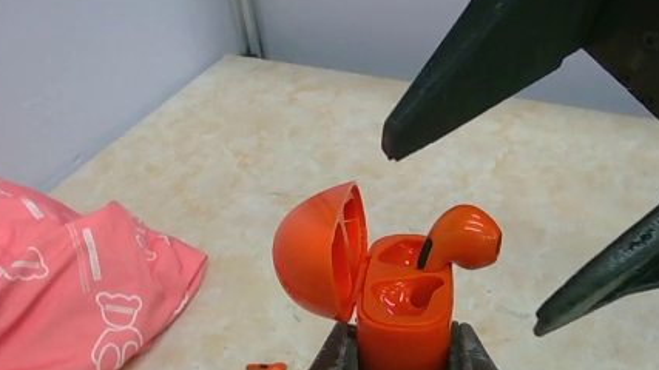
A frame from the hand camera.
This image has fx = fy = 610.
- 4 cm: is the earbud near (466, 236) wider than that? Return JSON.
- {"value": false}
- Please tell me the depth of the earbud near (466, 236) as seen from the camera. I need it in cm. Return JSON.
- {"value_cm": 13.5}
